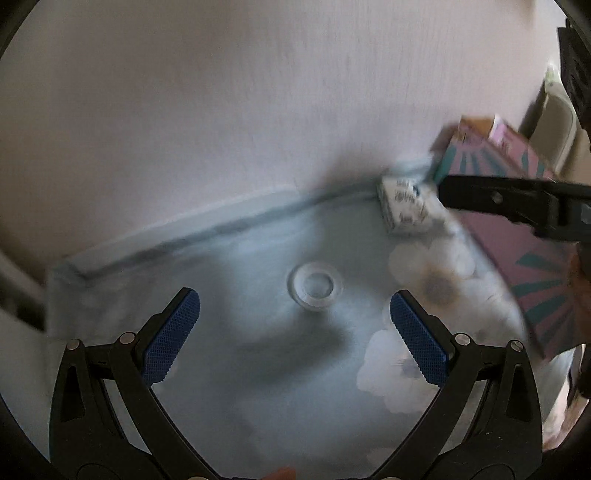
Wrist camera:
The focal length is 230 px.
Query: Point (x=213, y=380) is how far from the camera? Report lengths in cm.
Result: 14.5 cm
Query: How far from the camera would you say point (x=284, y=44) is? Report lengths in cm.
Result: 9.6 cm
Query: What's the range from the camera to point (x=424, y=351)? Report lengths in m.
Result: 0.068 m
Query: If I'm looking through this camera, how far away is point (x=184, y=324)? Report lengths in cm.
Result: 8.7 cm
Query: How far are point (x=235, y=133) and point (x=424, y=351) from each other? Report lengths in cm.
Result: 15.5 cm
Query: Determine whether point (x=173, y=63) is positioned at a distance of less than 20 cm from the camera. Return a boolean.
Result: True
